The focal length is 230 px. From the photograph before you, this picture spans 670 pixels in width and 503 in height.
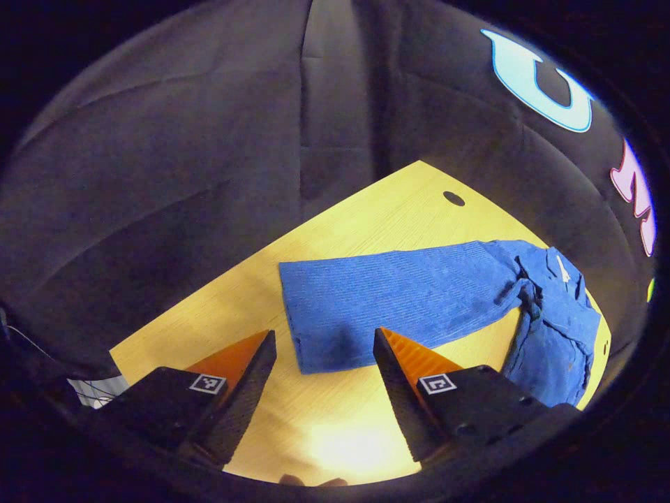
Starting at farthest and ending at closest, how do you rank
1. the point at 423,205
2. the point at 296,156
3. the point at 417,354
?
1. the point at 296,156
2. the point at 423,205
3. the point at 417,354

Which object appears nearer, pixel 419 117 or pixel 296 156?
pixel 419 117

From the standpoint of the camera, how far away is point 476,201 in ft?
1.495

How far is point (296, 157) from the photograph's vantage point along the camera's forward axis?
59.7 cm

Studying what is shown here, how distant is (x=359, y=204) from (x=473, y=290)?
224mm

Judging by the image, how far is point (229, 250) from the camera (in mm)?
627

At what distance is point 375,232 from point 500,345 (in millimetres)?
250

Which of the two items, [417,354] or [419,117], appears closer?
[417,354]

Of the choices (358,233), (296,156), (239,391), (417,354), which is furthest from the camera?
(296,156)

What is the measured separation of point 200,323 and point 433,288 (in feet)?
0.879

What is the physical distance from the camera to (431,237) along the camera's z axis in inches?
12.64

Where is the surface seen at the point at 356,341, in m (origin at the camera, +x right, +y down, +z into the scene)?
(0.022, 0.097, 0.198)

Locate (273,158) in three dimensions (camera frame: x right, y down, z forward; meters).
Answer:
(-0.164, -0.290, 0.548)

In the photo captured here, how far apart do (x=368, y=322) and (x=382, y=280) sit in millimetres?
61

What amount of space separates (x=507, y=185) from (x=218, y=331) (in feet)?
2.183

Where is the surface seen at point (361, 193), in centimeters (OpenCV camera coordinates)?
(4.6, -11.1, 36.2)

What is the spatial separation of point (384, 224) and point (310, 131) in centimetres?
44.8

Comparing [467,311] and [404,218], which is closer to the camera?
[467,311]

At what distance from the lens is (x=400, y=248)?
0.949 feet

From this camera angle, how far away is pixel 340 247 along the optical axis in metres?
0.273

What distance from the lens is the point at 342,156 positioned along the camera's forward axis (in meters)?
0.655

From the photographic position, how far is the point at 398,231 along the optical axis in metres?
0.313

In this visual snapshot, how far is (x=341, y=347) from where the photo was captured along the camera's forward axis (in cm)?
19.1
